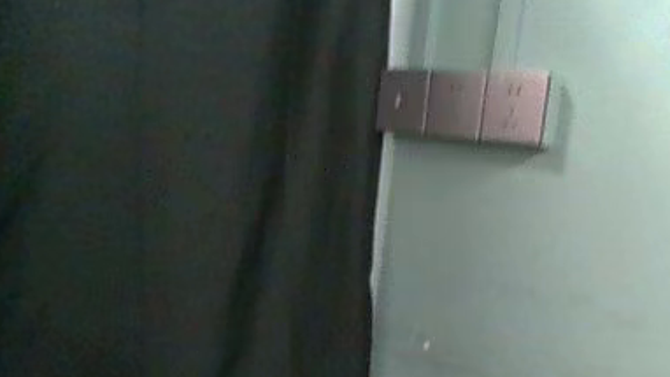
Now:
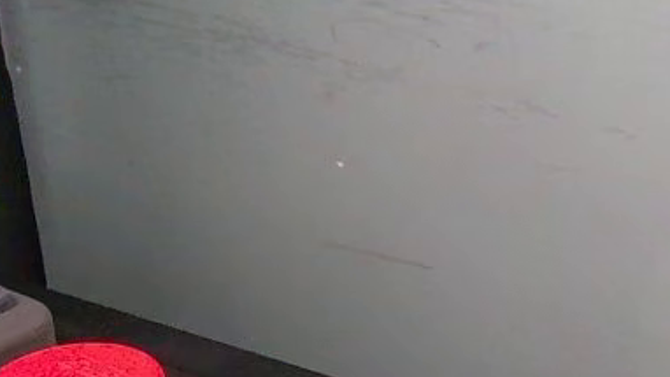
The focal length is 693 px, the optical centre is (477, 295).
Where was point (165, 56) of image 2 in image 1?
out of view
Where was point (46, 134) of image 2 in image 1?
out of view
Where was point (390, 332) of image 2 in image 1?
out of view
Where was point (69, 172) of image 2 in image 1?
out of view
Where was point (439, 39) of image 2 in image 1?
out of view
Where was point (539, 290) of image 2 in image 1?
out of view
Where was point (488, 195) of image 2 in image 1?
out of view
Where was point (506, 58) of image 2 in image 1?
out of view
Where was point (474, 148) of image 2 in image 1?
out of view
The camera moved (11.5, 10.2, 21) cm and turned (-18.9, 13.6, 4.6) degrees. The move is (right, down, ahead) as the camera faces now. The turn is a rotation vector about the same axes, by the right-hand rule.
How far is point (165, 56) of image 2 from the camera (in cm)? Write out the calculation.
Match in image 1: out of view, so can't triangulate
Depth by eye ≈ 70.9 cm
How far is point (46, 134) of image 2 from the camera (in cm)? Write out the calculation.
Match in image 1: out of view, so can't triangulate
Depth by eye ≈ 79.2 cm
